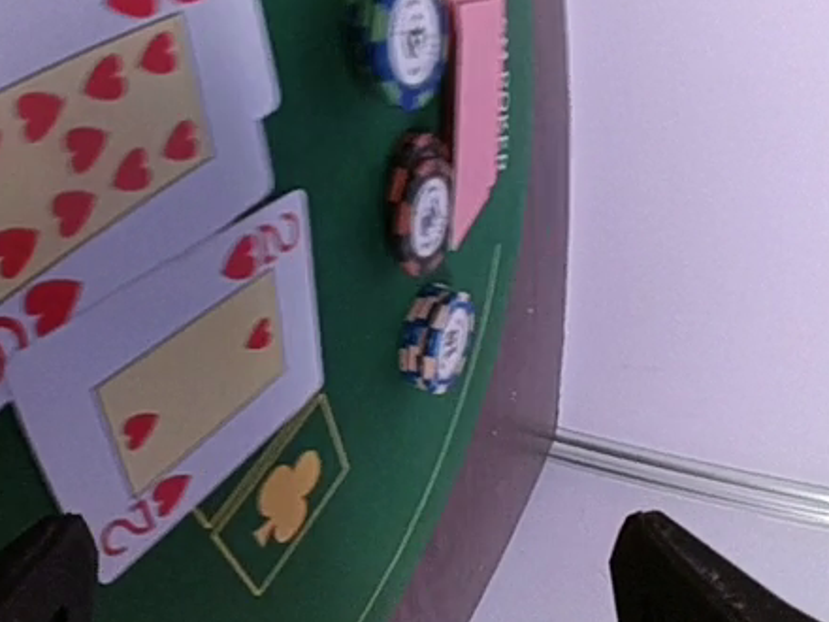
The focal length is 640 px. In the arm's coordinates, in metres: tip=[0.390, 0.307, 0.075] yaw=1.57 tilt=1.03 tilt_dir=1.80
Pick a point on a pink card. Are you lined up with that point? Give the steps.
Pink card: pixel (479, 10)
Where the gripper would land if lowered vertically: (124, 459)
Gap right in the image ~ 0.161 m
Gap up in the image ~ 0.100 m
Image right, in the arm's axes = (cos(yaw), sin(yaw)) = (cos(1.57), sin(1.57)) = (0.001, 1.000)
Image up, in the arm's axes = (-sin(yaw), cos(yaw)) = (-1.000, 0.001)
Move = gap right * image right + gap up * image up = 0.161 * (0.001, 1.000) + 0.100 * (-1.000, 0.001) = (-0.100, 0.161) m
New position = tip + move = (0.390, 0.307) + (-0.100, 0.161) = (0.290, 0.468) m
Distance to move = sqrt((-0.100)**2 + 0.161**2) = 0.190 m
Lined up (within 0.02 m)? 0.190 >= 0.02, so no
